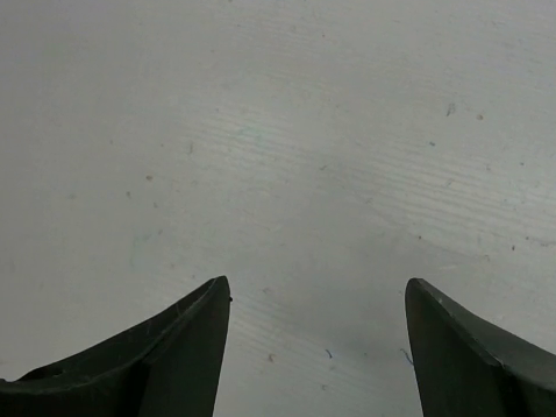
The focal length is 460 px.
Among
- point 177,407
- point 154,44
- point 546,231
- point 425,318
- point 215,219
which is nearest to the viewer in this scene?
point 177,407

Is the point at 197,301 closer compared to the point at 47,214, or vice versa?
the point at 197,301

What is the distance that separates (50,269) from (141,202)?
0.07m

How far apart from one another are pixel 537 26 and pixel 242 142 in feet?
0.54

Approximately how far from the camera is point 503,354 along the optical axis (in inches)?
3.16

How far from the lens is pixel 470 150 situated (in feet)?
0.75

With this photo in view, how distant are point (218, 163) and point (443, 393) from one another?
0.621 feet

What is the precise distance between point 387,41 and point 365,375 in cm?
17.7

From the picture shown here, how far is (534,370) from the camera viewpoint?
71mm

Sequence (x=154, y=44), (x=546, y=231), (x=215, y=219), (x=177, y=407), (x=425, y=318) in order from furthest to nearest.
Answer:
1. (x=154, y=44)
2. (x=215, y=219)
3. (x=546, y=231)
4. (x=425, y=318)
5. (x=177, y=407)

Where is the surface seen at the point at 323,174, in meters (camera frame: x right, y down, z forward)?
(0.025, -0.018, 0.246)

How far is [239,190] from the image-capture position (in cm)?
25.7

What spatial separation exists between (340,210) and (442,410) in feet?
0.49

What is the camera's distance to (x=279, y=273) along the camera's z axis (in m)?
0.25

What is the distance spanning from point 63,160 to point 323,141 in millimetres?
158

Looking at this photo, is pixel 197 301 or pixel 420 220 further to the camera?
pixel 420 220

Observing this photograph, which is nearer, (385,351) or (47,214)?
(385,351)

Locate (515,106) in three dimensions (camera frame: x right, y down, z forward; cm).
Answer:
(12.1, -5.2, 22.4)

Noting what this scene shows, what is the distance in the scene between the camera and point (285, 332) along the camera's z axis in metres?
0.24

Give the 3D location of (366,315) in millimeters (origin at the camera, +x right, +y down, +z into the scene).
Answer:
(46, 55, 233)

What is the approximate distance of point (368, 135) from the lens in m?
0.24

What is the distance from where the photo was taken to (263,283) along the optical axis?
24.8cm

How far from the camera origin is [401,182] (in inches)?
9.24
